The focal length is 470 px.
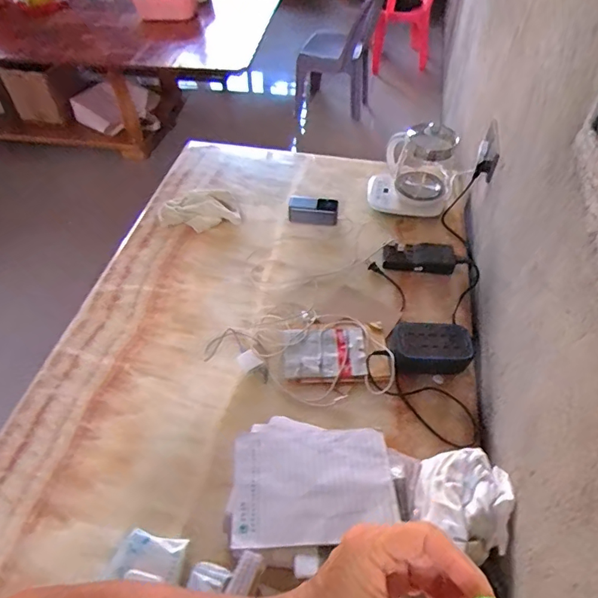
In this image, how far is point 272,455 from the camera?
78.6cm

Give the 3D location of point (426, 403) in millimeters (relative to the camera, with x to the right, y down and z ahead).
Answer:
(245, 201, 897)

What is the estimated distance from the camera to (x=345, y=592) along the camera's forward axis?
269 mm

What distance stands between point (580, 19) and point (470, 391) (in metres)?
0.660

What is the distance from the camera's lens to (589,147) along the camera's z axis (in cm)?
62.2

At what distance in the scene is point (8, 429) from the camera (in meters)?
0.864

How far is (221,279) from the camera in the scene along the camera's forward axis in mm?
1116

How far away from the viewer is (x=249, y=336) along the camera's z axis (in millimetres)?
974

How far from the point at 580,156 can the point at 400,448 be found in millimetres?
551

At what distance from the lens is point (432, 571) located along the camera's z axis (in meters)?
0.292

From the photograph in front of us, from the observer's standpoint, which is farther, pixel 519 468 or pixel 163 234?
pixel 163 234

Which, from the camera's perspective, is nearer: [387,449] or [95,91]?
[387,449]

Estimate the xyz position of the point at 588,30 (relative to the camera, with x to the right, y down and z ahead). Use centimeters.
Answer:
(43.4, -40.2, 69.7)

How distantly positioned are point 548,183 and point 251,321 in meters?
0.625

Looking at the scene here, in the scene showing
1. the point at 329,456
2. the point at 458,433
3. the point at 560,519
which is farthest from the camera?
the point at 458,433

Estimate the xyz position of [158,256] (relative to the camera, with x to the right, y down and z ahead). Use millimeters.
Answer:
(-348, -104, 1151)

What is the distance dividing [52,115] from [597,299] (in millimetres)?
2441

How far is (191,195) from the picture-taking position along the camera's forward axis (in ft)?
4.104

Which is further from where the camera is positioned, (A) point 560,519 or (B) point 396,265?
(B) point 396,265

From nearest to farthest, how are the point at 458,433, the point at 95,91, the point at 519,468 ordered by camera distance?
1. the point at 519,468
2. the point at 458,433
3. the point at 95,91

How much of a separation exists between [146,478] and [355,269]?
24.65 inches

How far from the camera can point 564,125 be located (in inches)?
28.78

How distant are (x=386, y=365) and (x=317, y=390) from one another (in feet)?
0.482
